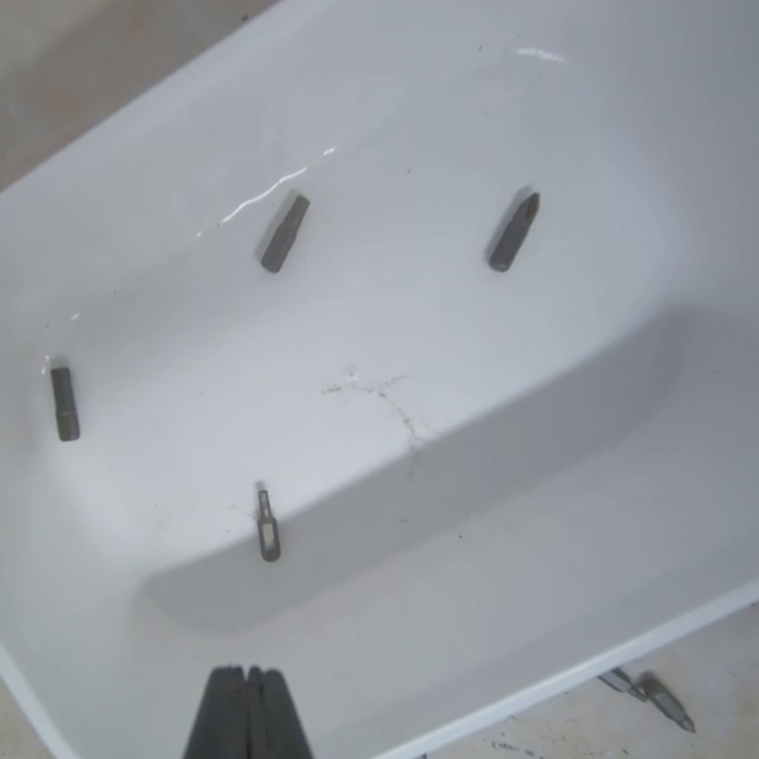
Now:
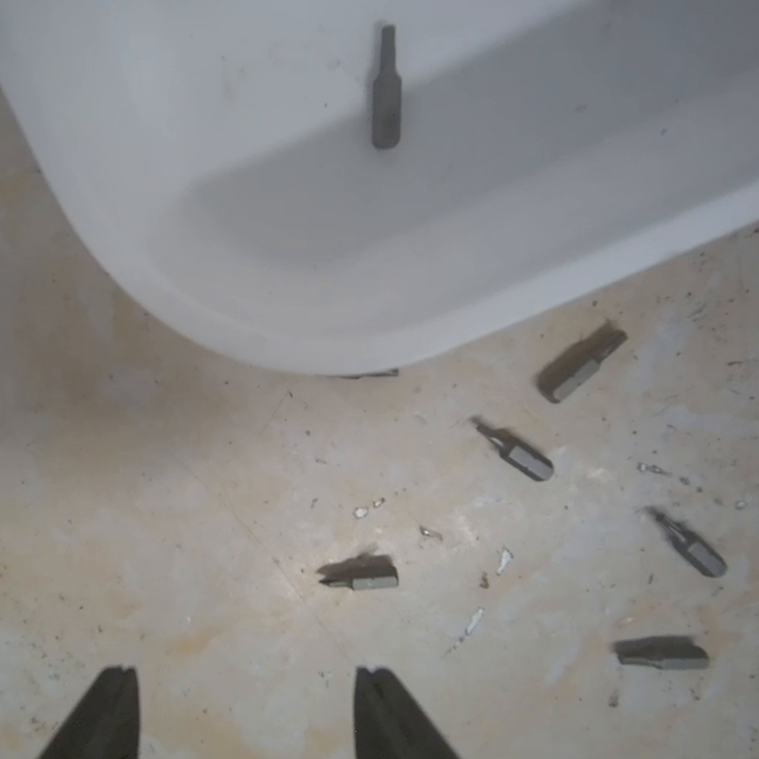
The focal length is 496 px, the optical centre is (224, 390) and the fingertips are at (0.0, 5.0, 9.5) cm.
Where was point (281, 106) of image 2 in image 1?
[198, 535]
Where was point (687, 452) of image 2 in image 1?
[527, 732]
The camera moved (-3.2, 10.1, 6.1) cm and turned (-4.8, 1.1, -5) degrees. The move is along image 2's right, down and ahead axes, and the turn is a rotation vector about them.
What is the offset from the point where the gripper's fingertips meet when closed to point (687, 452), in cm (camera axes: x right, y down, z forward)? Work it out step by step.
Same point in image 1: (527, 732)
Lens distortion: small, but non-square pixels can throw off triangulation
Estimated depth ≈ 14.3 cm
Right of the camera ≈ 13.4 cm
Down from the camera ≈ 1.6 cm
From the fingertips = (right, down, depth) - fingertips = (13.4, 1.6, 14.3) - (0.0, 5.0, 9.5) = (13.4, -3.4, 4.8) cm
If I closed now, would that point be between the fingertips? no
